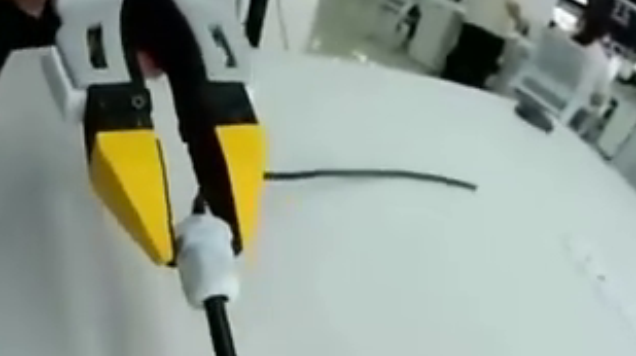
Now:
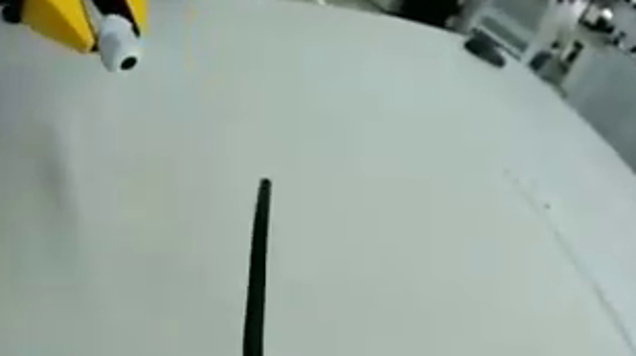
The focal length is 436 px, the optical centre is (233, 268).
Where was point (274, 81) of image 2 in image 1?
[338, 146]
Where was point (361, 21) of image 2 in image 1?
[414, 84]
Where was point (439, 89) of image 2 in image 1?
[492, 156]
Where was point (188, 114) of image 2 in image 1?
hidden
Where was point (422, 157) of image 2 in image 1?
[482, 228]
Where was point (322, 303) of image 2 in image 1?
out of view
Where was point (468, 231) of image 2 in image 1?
[526, 305]
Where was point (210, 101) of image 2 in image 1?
[277, 165]
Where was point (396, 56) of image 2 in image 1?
[450, 122]
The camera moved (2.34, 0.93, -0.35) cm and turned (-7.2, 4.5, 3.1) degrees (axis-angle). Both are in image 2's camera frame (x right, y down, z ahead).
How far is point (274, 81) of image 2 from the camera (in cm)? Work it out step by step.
In image 1: (338, 146)
Lens distortion: too large to triangulate
Depth ≈ 40.9 cm
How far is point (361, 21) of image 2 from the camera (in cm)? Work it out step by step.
In image 1: (414, 84)
Lens distortion: too large to triangulate
Depth ≈ 64.1 cm
